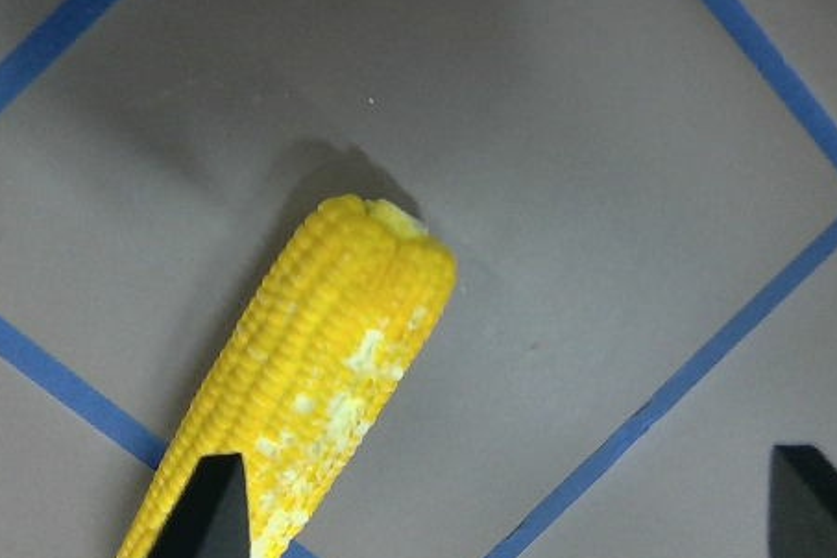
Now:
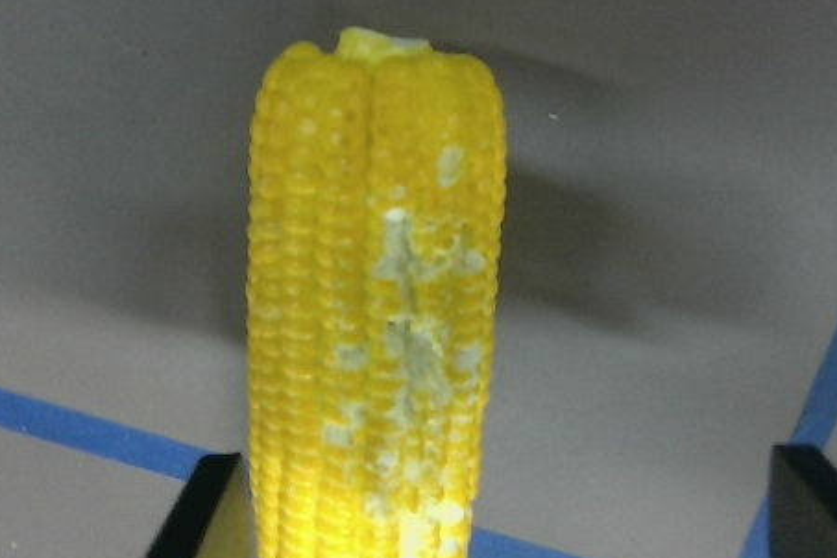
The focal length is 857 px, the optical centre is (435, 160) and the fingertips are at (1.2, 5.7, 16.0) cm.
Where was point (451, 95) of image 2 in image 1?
[436, 276]
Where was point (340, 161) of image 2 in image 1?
[359, 290]
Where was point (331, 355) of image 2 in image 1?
[290, 399]
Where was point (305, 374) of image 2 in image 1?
[264, 402]
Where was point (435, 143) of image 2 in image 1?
[416, 301]
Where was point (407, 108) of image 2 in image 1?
[410, 275]
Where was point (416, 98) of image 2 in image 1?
[418, 272]
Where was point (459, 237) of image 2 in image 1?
[399, 358]
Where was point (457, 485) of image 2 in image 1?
[313, 502]
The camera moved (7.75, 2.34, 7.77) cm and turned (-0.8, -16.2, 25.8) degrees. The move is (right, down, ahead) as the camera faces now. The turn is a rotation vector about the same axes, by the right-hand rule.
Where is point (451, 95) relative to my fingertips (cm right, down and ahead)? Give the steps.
In image 1: (436, 276)
Lens distortion: small
With the camera's turn undone = (436, 276) rotated by (0.8, 16.2, -25.8) degrees = (728, 201)
Disparity in x = 728 - 451 = 277 px
Pixels from centre = 728 - 435 = 293 px
Depth = (focal length * move right - pixels from centre * move ahead) / disparity = (857 * 7.75 - 293 * 7.77) / 277 = (6641.75 - 2276.61) / 277 = 4365.14 / 277 = 15.8 cm
Right of the camera = (x - centre x) * depth / focal length = (451 - 435) * 15.8 / 857 = 0.3 cm
Down from the camera = (y - centre y) * depth / focal length = (95 - 160) * 15.8 / 857 = -1.2 cm
Offset = (right, down, depth) - fingertips = (0.3, -1.2, 15.8) - (1.2, 5.7, 16.0) = (-0.9, -6.9, -0.2) cm
Between the fingers? no
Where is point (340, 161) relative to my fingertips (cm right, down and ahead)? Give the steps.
In image 1: (359, 290)
Lens distortion: small
With the camera's turn undone = (359, 290) rotated by (0.8, 16.2, -25.8) degrees = (659, 247)
Disparity in x = 659 - 340 = 319 px
Pixels from centre = 659 - 435 = 224 px
Depth = (focal length * move right - pixels from centre * move ahead) / disparity = (857 * 7.75 - 224 * 7.77) / 319 = (6641.75 - 1740.48) / 319 = 4901.27 / 319 = 15.4 cm
Right of the camera = (x - centre x) * depth / focal length = (340 - 435) * 15.4 / 857 = -1.7 cm
Down from the camera = (y - centre y) * depth / focal length = (161 - 160) * 15.4 / 857 = 0.0 cm
Offset = (right, down, depth) - fingertips = (-1.7, 0.0, 15.4) - (1.2, 5.7, 16.0) = (-2.9, -5.7, -0.6) cm
Between the fingers? no
